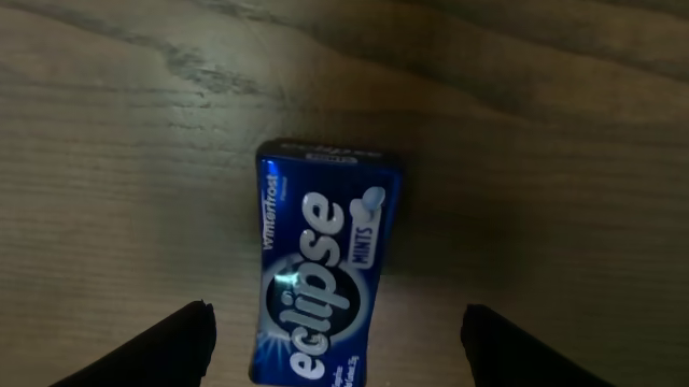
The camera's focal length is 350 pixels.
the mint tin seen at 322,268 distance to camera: 96 millimetres
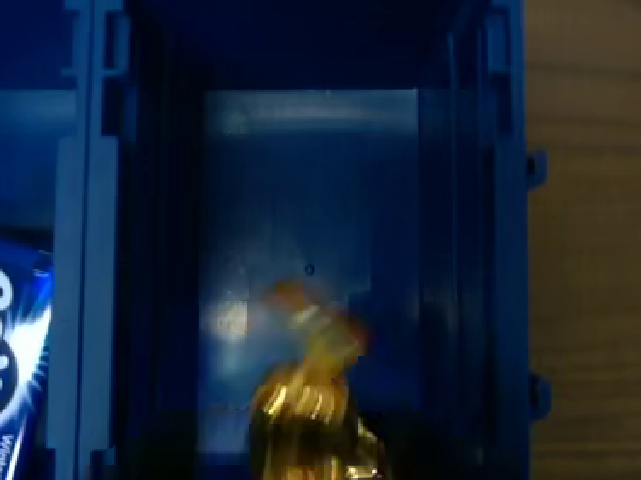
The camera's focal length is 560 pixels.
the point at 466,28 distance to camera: 151 millimetres
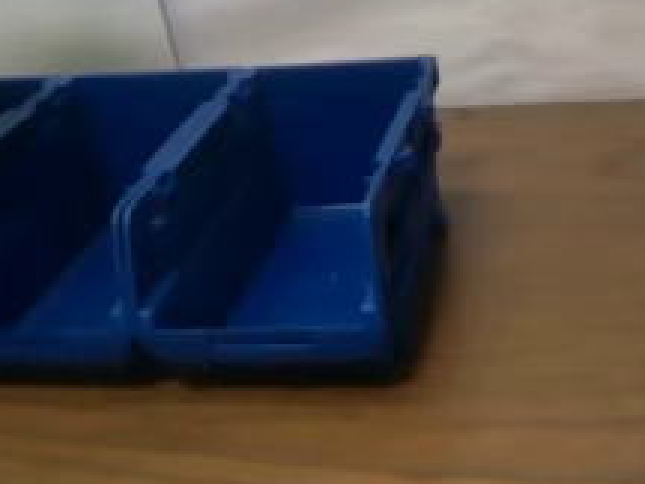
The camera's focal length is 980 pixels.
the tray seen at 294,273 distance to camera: 473 millimetres
